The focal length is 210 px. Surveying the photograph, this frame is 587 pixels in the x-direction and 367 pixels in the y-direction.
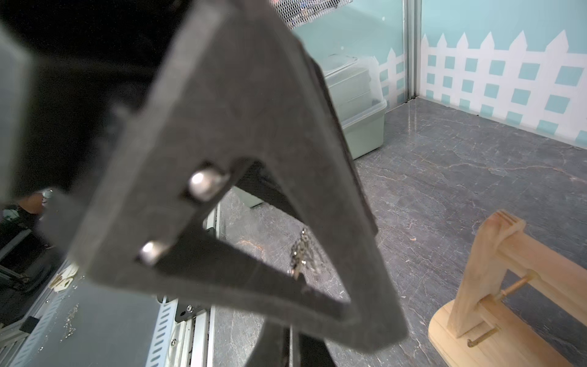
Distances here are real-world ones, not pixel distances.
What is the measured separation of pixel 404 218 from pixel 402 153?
19.2 centimetres

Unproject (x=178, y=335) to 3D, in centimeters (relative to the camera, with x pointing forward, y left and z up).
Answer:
(36.8, 19.8, -26.4)

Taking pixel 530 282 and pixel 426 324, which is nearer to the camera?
pixel 530 282

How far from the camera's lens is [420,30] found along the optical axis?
0.621 m

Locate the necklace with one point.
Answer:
(300, 251)

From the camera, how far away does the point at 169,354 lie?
1.146 feet

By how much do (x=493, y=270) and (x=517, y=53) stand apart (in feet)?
1.712

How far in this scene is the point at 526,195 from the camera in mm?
338

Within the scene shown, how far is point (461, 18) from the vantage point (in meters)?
0.505

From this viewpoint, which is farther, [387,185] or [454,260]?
[387,185]

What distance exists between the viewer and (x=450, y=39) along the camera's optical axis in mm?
549

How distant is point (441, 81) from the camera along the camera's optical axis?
623 millimetres

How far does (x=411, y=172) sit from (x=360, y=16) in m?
0.447

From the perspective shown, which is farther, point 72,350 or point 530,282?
point 72,350

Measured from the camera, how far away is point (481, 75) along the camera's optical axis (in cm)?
51.2

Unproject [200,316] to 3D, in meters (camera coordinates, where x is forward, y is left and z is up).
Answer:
(0.381, 0.164, -0.241)

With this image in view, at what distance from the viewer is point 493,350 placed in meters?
0.186

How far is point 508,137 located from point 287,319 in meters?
0.605
